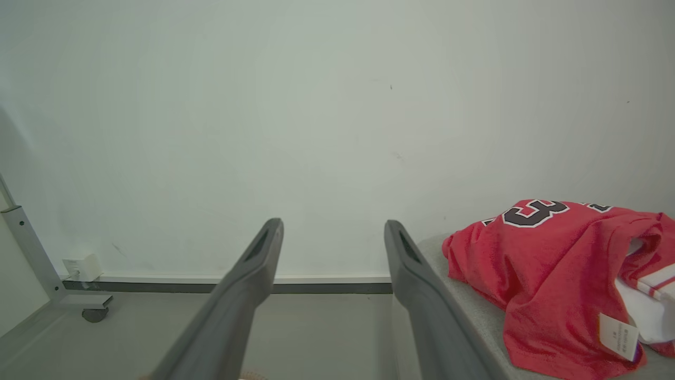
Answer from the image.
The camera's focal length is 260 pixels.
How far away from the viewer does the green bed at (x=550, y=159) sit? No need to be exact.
not in frame
depth from camera for pixel (x=335, y=206)
No need to be exact.
about 71 centimetres
Of the clothing at (x=548, y=279) and pixel (x=328, y=286), which lies nearer to the camera?
the clothing at (x=548, y=279)
